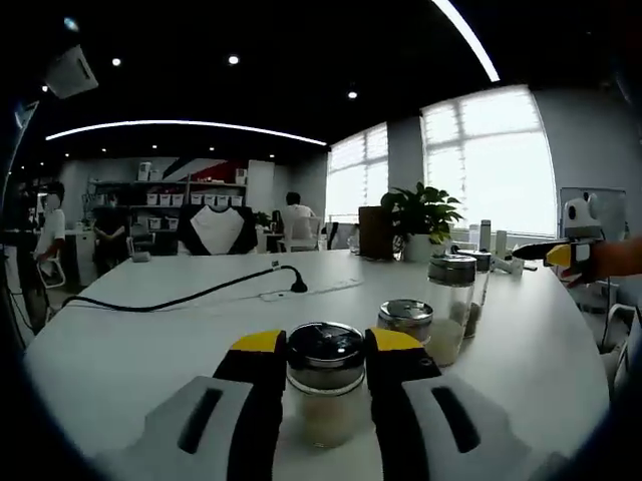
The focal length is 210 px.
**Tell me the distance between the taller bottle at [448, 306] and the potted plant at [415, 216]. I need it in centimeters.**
76.6

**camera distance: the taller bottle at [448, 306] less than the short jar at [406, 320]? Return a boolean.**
False

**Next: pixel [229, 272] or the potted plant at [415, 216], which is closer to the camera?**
pixel [229, 272]

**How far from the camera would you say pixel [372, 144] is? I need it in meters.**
3.371

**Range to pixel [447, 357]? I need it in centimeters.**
17.3

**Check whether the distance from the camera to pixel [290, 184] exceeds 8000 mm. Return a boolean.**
False

